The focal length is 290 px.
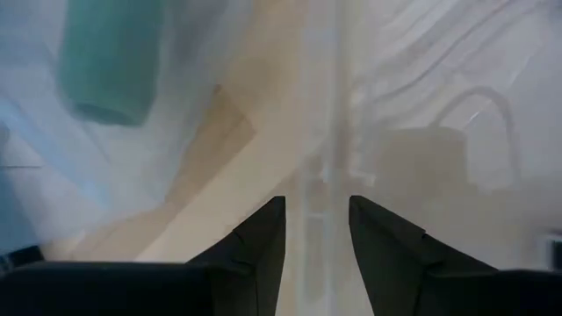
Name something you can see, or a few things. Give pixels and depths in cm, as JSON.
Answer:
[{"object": "bandage", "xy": [110, 61], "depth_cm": 21.3}]

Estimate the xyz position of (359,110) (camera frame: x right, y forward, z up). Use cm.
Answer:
(3.9, 14.4, 2.6)

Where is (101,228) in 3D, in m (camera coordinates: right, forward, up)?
(-0.143, 0.221, -0.053)

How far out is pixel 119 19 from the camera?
0.209 meters

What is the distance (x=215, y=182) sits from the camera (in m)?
0.179

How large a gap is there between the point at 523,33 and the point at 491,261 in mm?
98

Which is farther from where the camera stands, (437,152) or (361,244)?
(437,152)

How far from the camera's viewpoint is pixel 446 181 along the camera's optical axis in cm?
13.0

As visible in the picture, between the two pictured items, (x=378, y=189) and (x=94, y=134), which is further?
(x=94, y=134)

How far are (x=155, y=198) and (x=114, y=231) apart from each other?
51 millimetres

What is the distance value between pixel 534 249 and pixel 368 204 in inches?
3.28

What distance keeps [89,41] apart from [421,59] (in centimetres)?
24.0

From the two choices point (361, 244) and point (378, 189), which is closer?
point (361, 244)

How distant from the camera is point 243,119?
17.1 cm

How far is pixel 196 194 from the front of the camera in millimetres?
185

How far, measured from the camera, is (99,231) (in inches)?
8.73

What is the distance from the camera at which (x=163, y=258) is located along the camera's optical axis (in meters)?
0.197

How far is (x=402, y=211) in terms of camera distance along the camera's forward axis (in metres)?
0.137
